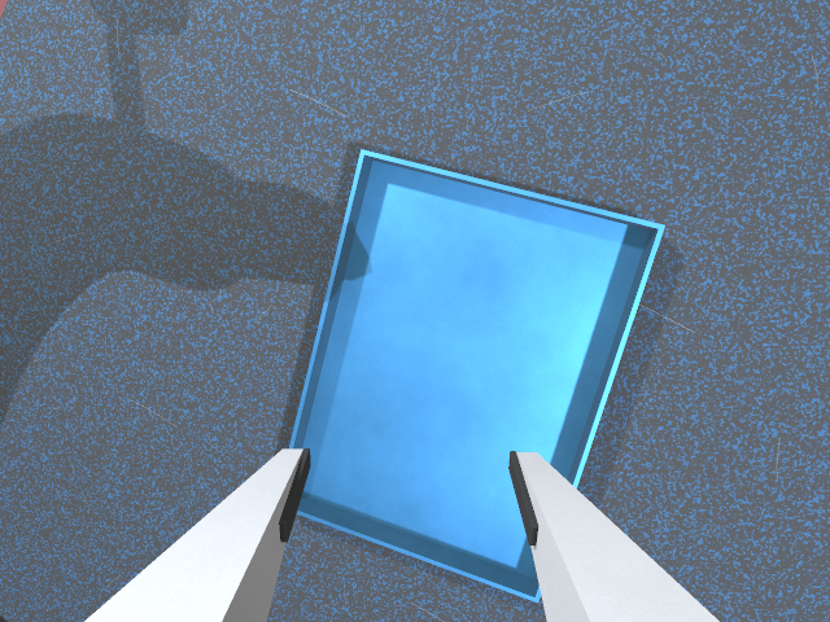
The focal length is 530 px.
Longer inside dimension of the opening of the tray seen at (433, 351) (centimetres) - 20.8 cm
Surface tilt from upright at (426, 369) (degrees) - 90°
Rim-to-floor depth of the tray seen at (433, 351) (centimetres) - 1.8 cm
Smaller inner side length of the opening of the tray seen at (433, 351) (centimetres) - 15.5 cm
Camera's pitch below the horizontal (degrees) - 78°
